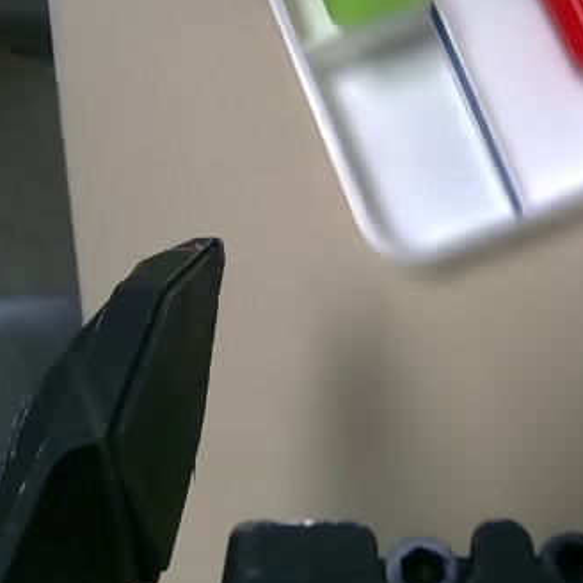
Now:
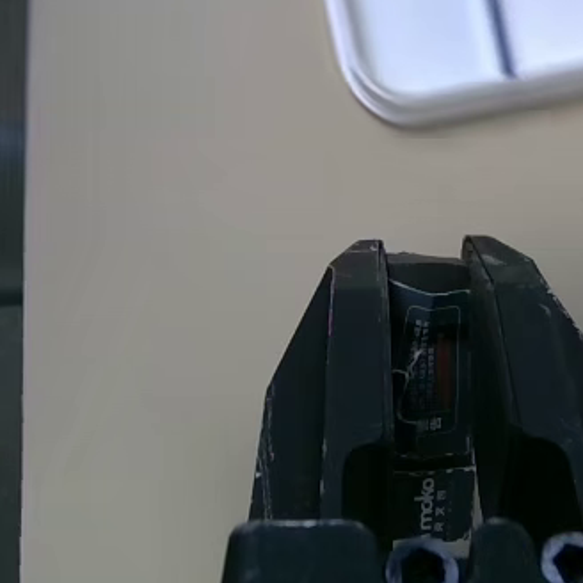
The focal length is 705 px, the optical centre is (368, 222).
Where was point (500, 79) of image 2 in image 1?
[510, 213]
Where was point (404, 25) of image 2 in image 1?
[410, 178]
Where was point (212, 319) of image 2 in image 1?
[276, 489]
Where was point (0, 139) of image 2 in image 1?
[66, 310]
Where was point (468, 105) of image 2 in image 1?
[484, 243]
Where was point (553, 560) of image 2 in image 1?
on the gripper
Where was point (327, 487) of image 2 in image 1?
on the gripper
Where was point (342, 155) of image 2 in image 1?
[373, 310]
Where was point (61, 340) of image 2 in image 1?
hidden
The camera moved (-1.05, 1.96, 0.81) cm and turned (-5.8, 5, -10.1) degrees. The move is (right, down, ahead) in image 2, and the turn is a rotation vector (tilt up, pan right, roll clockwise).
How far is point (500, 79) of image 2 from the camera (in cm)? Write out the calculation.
In image 1: (510, 213)
Lens distortion: small
Without the rotation = (510, 213) rotated by (5.8, -5, 10.1) degrees = (453, 162)
Parallax in y = 162 - 79 = 83 px
Pixels from centre = 162 - 222 = -60 px
Depth = (focal length · move down - pixels from centre · move ahead) / parallax = (705 · 1.96 - (-60) · 0.81) / 83 = (1381.8 - (-48.6)) / 83 = 1430.4 / 83 = 17.2 cm
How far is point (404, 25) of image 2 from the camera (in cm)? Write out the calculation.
In image 1: (410, 178)
Lens distortion: small
Without the rotation = (410, 178) rotated by (5.8, -5, 10.1) degrees = (362, 109)
Parallax in y = 109 - 25 = 84 px
Pixels from centre = 109 - 222 = -113 px
Depth = (focal length · move down - pixels from centre · move ahead) / parallax = (705 · 1.96 - (-113) · 0.81) / 84 = (1381.8 - (-91.53)) / 84 = 1473.33 / 84 = 17.5 cm
